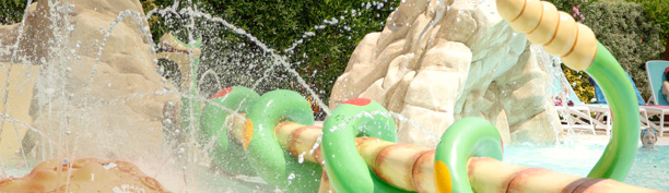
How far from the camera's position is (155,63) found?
19.7 ft

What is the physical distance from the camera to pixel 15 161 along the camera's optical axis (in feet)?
16.9

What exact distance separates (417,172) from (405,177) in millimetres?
121

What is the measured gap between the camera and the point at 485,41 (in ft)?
19.7

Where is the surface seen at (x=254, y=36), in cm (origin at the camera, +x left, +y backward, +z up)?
(114, -912, 85)

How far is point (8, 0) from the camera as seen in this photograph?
8067 millimetres

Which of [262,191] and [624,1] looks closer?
[262,191]

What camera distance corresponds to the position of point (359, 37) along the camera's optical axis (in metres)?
9.63

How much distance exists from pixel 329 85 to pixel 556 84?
3.27 metres

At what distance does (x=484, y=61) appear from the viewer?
21.0 ft

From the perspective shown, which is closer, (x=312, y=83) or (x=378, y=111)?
(x=378, y=111)

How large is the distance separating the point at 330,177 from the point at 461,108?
4.46 meters

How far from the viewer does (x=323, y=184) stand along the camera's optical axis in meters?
3.55

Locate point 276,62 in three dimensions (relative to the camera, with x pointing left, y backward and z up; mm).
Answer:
(879, -9644, 510)

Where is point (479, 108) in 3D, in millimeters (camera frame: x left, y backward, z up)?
(-1637, -7204, -136)

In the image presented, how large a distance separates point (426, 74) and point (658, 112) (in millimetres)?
5216

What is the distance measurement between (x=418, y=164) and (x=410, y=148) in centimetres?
19

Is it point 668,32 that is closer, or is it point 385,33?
point 385,33

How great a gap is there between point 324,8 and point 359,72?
314 cm

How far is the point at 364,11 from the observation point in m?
9.66

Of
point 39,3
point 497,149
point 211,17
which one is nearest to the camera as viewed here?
point 497,149

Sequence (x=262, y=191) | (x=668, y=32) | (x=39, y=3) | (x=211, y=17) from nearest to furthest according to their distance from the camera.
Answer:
1. (x=262, y=191)
2. (x=39, y=3)
3. (x=211, y=17)
4. (x=668, y=32)

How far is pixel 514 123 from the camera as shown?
7.59 meters
